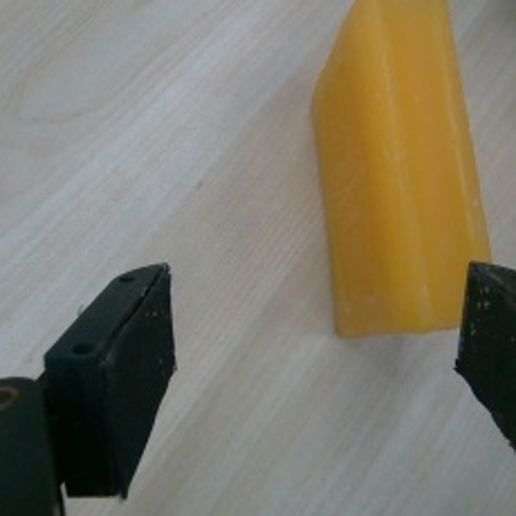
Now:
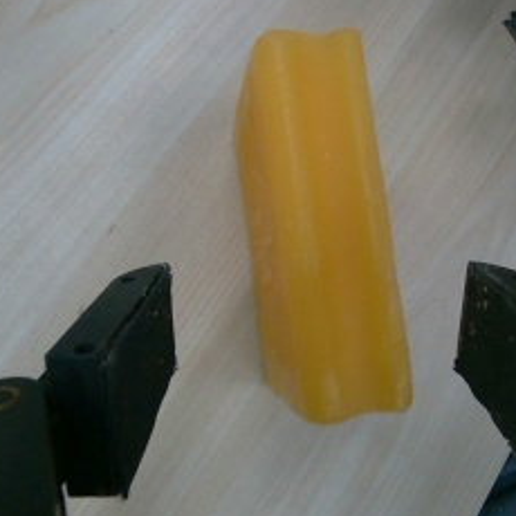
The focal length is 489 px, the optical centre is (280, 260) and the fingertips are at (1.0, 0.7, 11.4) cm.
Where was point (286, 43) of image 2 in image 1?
[382, 1]
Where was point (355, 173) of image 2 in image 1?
[443, 115]
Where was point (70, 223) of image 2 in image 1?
[163, 177]
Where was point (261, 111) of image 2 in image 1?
[356, 63]
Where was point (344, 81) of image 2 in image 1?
[433, 35]
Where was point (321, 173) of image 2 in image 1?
[413, 113]
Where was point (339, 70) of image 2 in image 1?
[429, 26]
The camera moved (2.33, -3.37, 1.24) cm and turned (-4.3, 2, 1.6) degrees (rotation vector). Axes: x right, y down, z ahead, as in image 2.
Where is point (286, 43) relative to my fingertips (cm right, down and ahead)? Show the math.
Match in image 1: (382, 1)
Lens distortion: small
Without the rotation = (382, 1) rotated by (4.3, -2, -1.6) degrees = (360, -49)
Disparity in y = -49 - 43 = -92 px
Pixels from centre = -49 - 260 = -309 px
Depth = (focal length * move down - pixels from centre * move ahead) / disparity = (489 * (-3.37) - (-309) * 1.24) / (-92) = (-1647.93 - (-383.16)) / (-92) = -1264.77 / (-92) = 13.7 cm
Right of the camera = (x - centre x) * depth / focal length = (286 - 280) * 13.7 / 489 = 0.2 cm
Down from the camera = (y - centre y) * depth / focal length = (43 - 260) * 13.7 / 489 = -6.1 cm
From the fingertips = (right, down, depth) - fingertips = (0.2, -6.1, 13.7) - (1.0, 0.7, 11.4) = (-0.8, -6.8, 2.3) cm
Between the fingers? no
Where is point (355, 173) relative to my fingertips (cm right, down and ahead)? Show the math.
Match in image 1: (443, 115)
Lens distortion: small
Without the rotation = (443, 115) rotated by (4.3, -2, -1.6) degrees = (424, 72)
Disparity in y = 72 - 173 = -101 px
Pixels from centre = 72 - 260 = -188 px
Depth = (focal length * move down - pixels from centre * move ahead) / disparity = (489 * (-3.37) - (-188) * 1.24) / (-101) = (-1647.93 - (-233.12)) / (-101) = -1414.81 / (-101) = 14.0 cm
Right of the camera = (x - centre x) * depth / focal length = (355 - 280) * 14.0 / 489 = 2.1 cm
Down from the camera = (y - centre y) * depth / focal length = (173 - 260) * 14.0 / 489 = -2.5 cm
From the fingertips = (right, down, depth) - fingertips = (2.1, -2.5, 14.0) - (1.0, 0.7, 11.4) = (1.1, -3.2, 2.6) cm
Between the fingers? no
